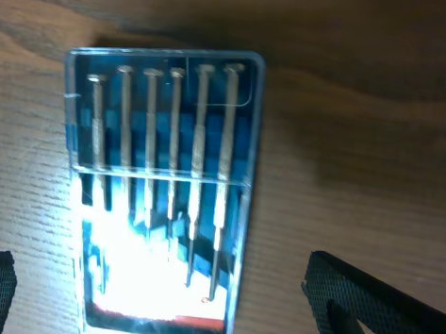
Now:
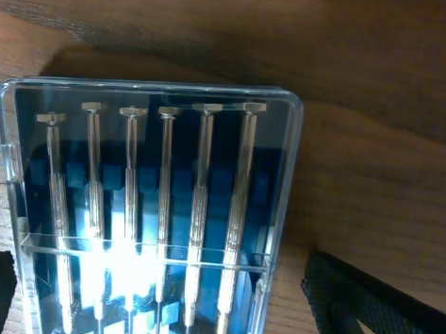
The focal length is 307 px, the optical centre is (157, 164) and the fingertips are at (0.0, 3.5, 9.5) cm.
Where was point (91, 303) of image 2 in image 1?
[120, 212]
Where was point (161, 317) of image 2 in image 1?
[172, 231]
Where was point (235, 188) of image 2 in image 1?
[223, 128]
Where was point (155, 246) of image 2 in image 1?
[167, 171]
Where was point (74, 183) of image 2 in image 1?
[110, 125]
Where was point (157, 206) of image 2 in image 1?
[167, 142]
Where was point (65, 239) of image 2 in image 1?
[102, 166]
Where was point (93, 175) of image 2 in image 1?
[125, 119]
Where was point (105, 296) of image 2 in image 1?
[130, 207]
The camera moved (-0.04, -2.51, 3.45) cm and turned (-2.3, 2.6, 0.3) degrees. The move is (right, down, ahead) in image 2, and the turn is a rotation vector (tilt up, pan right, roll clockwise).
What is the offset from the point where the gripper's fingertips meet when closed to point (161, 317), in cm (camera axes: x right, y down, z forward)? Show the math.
Same point in image 1: (172, 231)
Lens distortion: small
With the camera's turn undone = (172, 231) rotated by (2.3, -2.6, -0.3) degrees = (158, 218)
Parallax in y = 218 − 317 = -99 px
Pixels from centre = 218 − 164 = 54 px
Depth = (focal length × move down − pixels from centre × move ahead) / parallax = (307 × (-2.51) − 54 × 3.45) / (-99) = (-770.57 − 186.3) / (-99) = -956.87 / (-99) = 9.7 cm
Right of the camera = (x − centre x) × depth / focal length = (161 − 157) × 9.7 / 307 = 0.1 cm
Down from the camera = (y − centre y) × depth / focal length = (317 − 164) × 9.7 / 307 = 4.8 cm
From the fingertips = (right, down, depth) − fingertips = (0.1, 4.8, 9.7) − (0.0, 3.5, 9.5) = (0.1, 1.3, 0.2) cm
Is that point where the fingertips would close? maybe
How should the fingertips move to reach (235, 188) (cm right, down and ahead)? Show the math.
Same point in image 1: (223, 128)
Lens distortion: small
With the camera's turn undone = (223, 128) rotated by (2.3, -2.6, -0.3) degrees = (209, 115)
Parallax in y = 115 − 188 = -73 px
Pixels from centre = 115 − 164 = -49 px
Depth = (focal length × move down − pixels from centre × move ahead) / parallax = (307 × (-2.51) − (-49) × 3.45) / (-73) = (-770.57 − (-169.05)) / (-73) = -601.52 / (-73) = 8.2 cm
Right of the camera = (x − centre x) × depth / focal length = (235 − 157) × 8.2 / 307 = 2.1 cm
Down from the camera = (y − centre y) × depth / focal length = (188 − 164) × 8.2 / 307 = 0.6 cm
From the fingertips = (right, down, depth) − fingertips = (2.1, 0.6, 8.2) − (0.0, 3.5, 9.5) = (2.1, -2.9, -1.3) cm
Is that point where the fingertips would close? no
